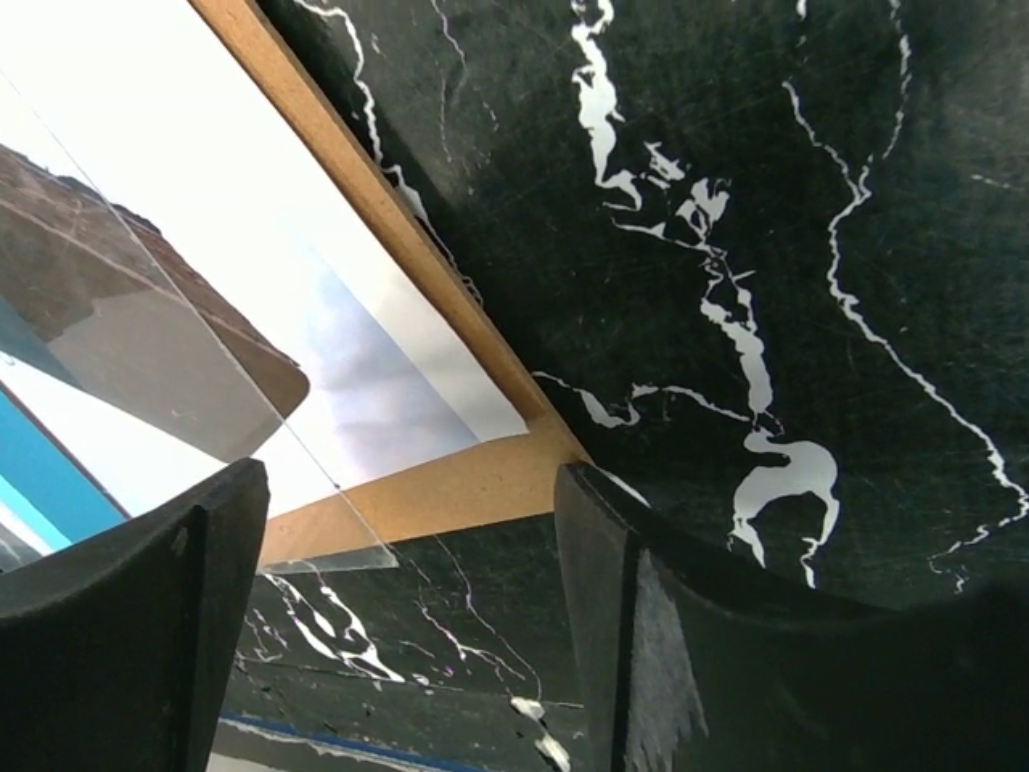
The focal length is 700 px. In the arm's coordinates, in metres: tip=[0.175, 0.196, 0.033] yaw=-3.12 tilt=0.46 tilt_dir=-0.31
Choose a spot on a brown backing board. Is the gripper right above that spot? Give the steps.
Brown backing board: at (483, 486)
Spot straight below the gripper: (438, 426)
Error right in the image ≈ 0.011 m
Error up in the image ≈ -0.016 m
Image right, in the arm's axes = (cos(yaw), sin(yaw)) = (cos(-3.12), sin(-3.12)) = (-1.000, -0.022)
Image up, in the arm's axes = (-sin(yaw), cos(yaw)) = (0.022, -1.000)
Move = error right · image right + error up · image up = 0.011 · (-1.000, -0.022) + (-0.016) · (0.022, -1.000) = (-0.011, 0.016) m
Target = tip + move = (0.175, 0.196) + (-0.011, 0.016) = (0.164, 0.212) m
Distance to move = √((-0.011)² + 0.016²) = 0.019 m
Lined up (within 0.02 m)? 0.019 < 0.02, so yes
